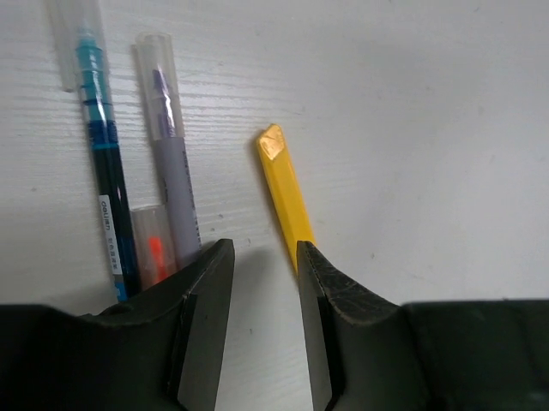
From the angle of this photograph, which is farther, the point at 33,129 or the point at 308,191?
the point at 308,191

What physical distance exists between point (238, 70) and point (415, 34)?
0.129m

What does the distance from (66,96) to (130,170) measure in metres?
0.032

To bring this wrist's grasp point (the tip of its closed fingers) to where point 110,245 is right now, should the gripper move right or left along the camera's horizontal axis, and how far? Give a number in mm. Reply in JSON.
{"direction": "left", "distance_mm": 55}

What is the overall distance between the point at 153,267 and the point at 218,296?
3.3cm

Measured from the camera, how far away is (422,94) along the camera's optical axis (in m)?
0.214

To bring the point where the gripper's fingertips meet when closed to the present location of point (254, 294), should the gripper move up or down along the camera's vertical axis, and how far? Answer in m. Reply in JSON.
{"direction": "down", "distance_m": 0.024}

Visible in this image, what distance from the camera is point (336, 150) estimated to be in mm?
180

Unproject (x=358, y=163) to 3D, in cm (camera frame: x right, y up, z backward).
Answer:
(4.6, 2.7, -19.0)

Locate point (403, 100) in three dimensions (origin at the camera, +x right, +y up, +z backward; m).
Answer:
(0.078, 0.068, -0.205)

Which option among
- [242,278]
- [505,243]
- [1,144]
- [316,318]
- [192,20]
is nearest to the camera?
[316,318]

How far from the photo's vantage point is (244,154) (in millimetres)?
152

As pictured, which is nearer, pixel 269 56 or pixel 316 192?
pixel 269 56

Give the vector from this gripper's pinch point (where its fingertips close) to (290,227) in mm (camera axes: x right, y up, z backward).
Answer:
(12, 8, -11)

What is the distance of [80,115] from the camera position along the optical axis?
11.8cm

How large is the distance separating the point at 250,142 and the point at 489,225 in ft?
0.730

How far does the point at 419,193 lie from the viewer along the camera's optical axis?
22.0 centimetres

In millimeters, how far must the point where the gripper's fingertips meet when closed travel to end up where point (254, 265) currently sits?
15

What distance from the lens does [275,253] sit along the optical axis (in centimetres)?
16.5

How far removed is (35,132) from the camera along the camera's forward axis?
0.367 feet

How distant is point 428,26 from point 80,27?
0.200 metres

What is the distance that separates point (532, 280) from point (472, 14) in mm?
248

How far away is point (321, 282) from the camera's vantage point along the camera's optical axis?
0.308 feet

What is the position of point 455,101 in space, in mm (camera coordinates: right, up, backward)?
(125, 77, -234)

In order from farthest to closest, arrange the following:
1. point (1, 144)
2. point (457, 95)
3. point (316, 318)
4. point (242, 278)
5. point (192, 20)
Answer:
1. point (457, 95)
2. point (242, 278)
3. point (192, 20)
4. point (1, 144)
5. point (316, 318)

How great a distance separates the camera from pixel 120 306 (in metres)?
0.076

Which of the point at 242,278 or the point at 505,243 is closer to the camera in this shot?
the point at 242,278
